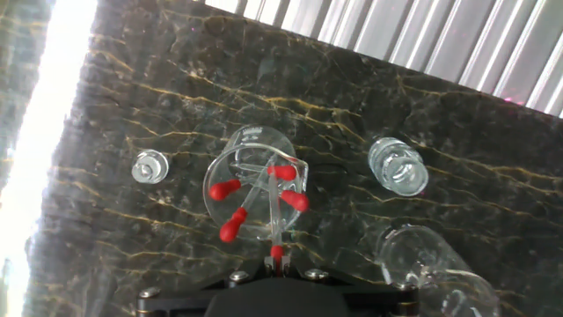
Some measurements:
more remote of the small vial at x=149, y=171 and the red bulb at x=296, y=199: small vial
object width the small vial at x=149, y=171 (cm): 3.4
